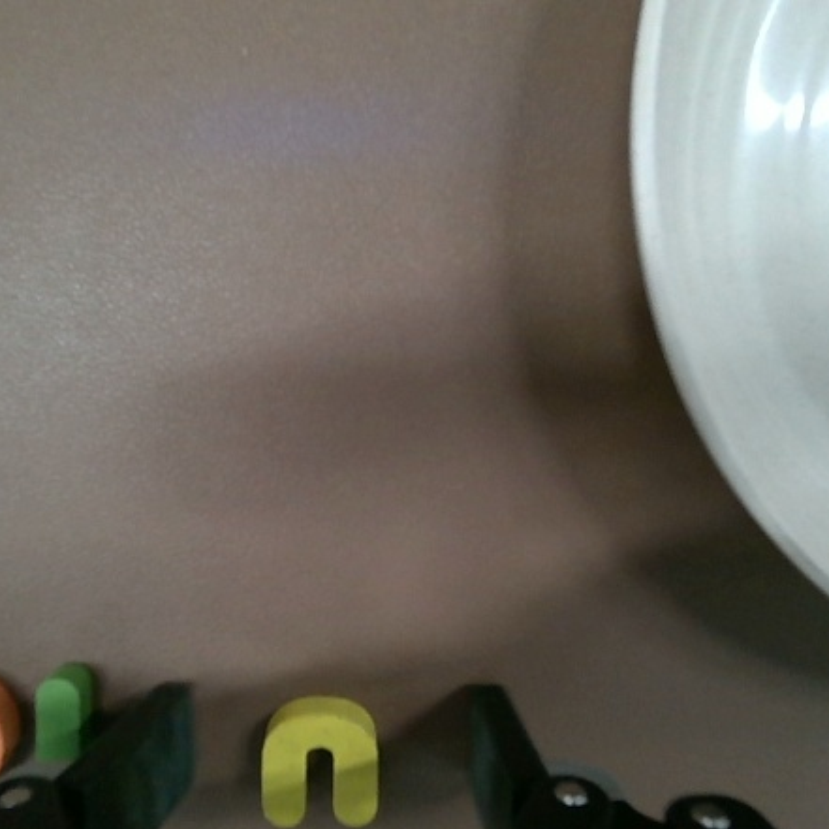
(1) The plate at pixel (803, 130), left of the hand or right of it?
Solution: Right
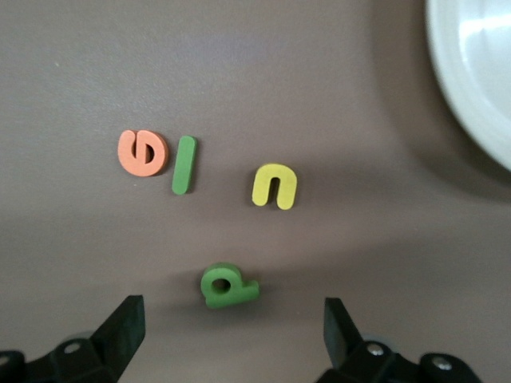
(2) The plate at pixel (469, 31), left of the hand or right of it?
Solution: Right
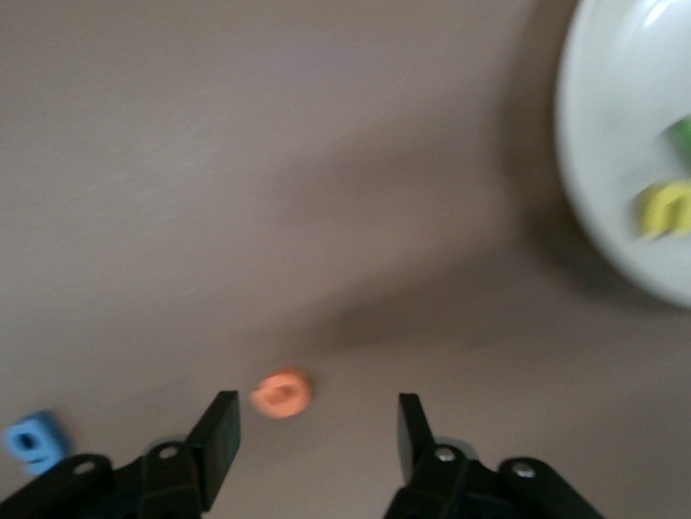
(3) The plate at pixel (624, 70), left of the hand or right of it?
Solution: Right
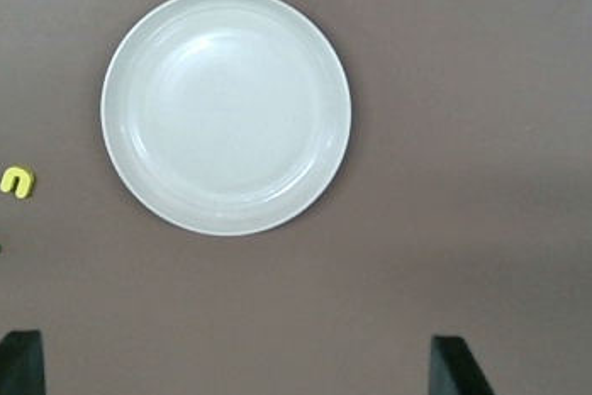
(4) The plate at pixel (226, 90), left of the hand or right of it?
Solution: Left
